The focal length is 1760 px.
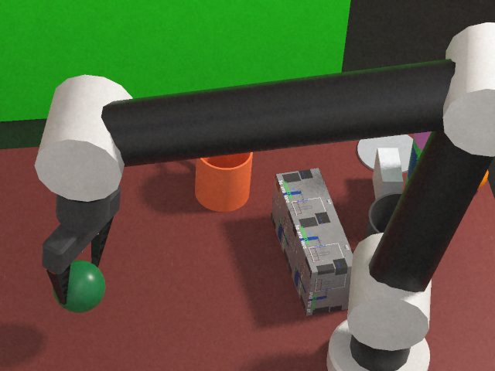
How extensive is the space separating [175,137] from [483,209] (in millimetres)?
667

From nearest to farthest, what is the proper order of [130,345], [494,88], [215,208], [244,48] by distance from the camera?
[494,88], [130,345], [215,208], [244,48]

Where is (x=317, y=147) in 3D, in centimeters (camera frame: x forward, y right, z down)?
(254.1, 10.1, -5.5)

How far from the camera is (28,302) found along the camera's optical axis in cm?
230.8

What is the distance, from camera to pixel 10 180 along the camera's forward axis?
8.068ft

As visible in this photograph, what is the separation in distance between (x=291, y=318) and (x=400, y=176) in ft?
0.865

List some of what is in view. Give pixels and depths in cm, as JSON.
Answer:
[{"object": "ball", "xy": [83, 287], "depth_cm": 218.6}, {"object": "box", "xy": [312, 240], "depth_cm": 229.5}]

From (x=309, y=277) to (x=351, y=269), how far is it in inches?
4.06

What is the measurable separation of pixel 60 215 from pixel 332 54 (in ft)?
5.841

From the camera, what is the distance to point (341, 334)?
7.404ft

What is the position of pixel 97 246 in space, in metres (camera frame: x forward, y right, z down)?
(2.203, -0.188, 0.076)

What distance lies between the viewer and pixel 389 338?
214.2 cm

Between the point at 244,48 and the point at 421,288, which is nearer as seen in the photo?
the point at 421,288

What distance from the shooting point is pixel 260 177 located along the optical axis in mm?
2492

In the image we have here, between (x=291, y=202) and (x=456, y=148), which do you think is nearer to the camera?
(x=456, y=148)

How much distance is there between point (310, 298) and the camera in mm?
2295

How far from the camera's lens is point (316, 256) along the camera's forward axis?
2276 mm

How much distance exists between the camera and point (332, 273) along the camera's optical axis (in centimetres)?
226.8
